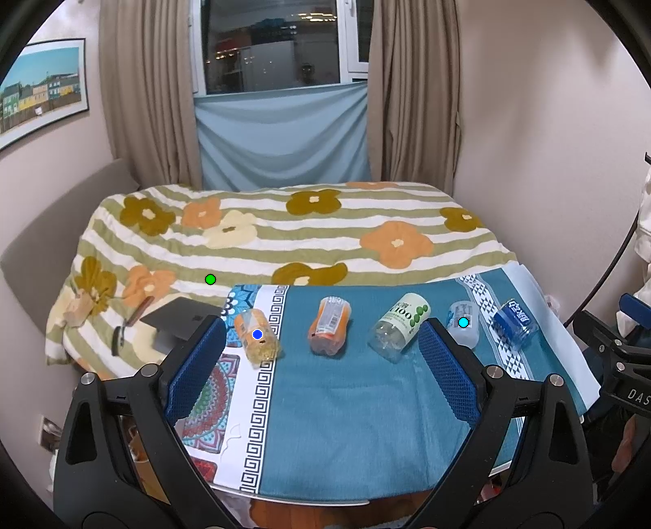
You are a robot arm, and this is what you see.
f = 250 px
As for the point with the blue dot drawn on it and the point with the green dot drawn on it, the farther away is the point with the green dot drawn on it.
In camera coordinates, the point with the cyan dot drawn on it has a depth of 357 mm.
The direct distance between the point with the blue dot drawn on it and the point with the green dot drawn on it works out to 559 mm.
